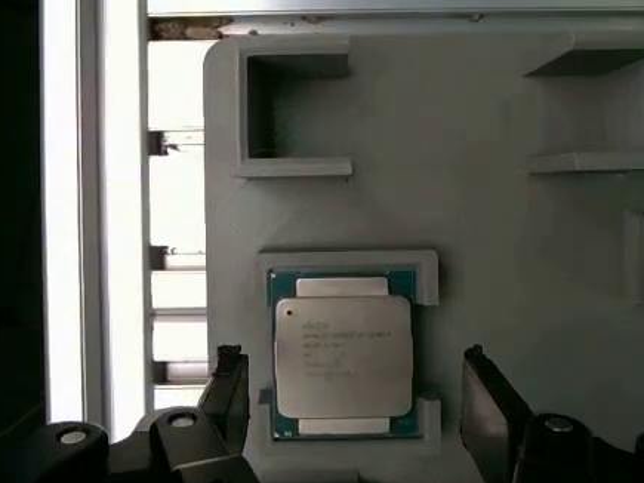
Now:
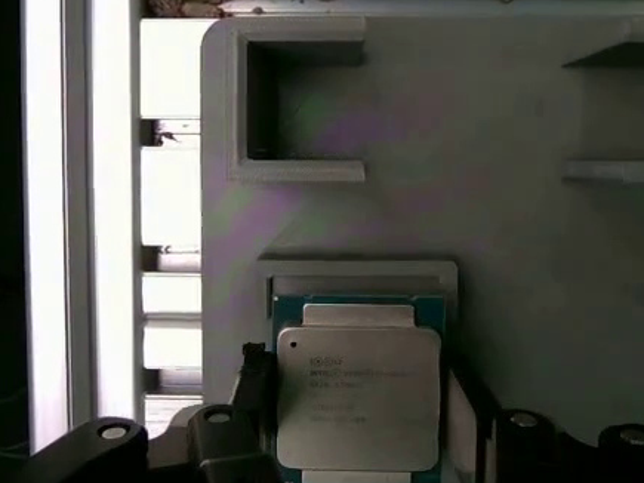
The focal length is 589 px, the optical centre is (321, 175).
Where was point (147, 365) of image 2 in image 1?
[156, 358]
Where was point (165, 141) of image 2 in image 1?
[170, 152]
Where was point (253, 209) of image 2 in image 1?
[253, 209]
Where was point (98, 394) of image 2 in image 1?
[109, 389]
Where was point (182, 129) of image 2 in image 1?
[186, 140]
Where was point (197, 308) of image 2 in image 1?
[202, 303]
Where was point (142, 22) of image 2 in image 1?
[150, 44]
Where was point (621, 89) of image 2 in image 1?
[577, 95]
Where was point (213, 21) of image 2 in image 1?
[214, 42]
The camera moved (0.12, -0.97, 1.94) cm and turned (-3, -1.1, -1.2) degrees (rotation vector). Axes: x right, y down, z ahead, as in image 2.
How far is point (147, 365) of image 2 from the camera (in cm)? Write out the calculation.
In image 1: (156, 358)
Lens distortion: small
With the camera's turn undone = (156, 358) rotated by (3, 1.1, 1.2) degrees = (167, 321)
Parallax in y = 321 − 365 = -44 px
Pixels from centre = 321 − 175 = 146 px
Depth = (focal length × move down − pixels from centre × move ahead) ÷ parallax = (589 × (-0.97) − 146 × 1.94) ÷ (-44) = (-571.33 − 283.24) ÷ (-44) = -854.57 ÷ (-44) = 19.4 cm
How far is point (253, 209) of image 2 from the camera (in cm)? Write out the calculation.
In image 1: (253, 209)
Lens distortion: small
With the camera's turn undone = (253, 209) rotated by (3, 1.1, 1.2) degrees = (264, 177)
Parallax in y = 177 − 209 = -32 px
Pixels from centre = 177 − 175 = 2 px
Depth = (focal length × move down − pixels from centre × move ahead) ÷ parallax = (589 × (-0.97) − 2 × 1.94) ÷ (-32) = (-571.33 − 3.88) ÷ (-32) = -575.21 ÷ (-32) = 18.0 cm
